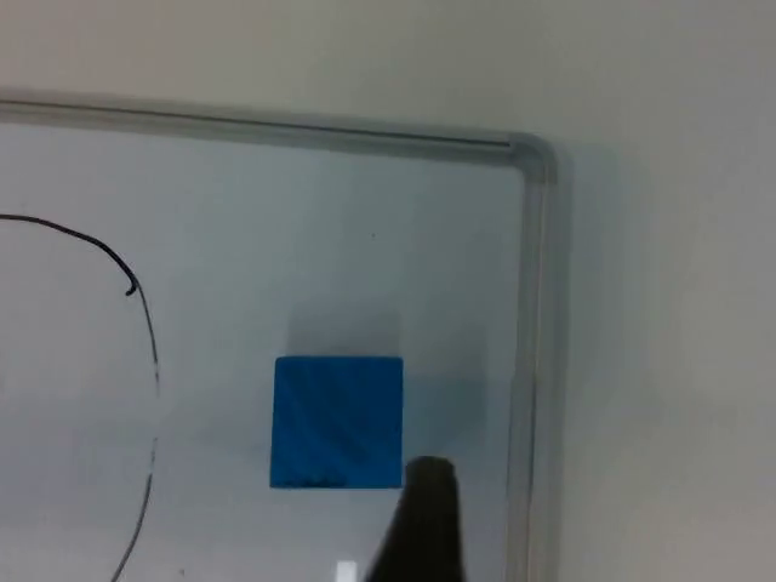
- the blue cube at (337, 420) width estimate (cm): 4.8
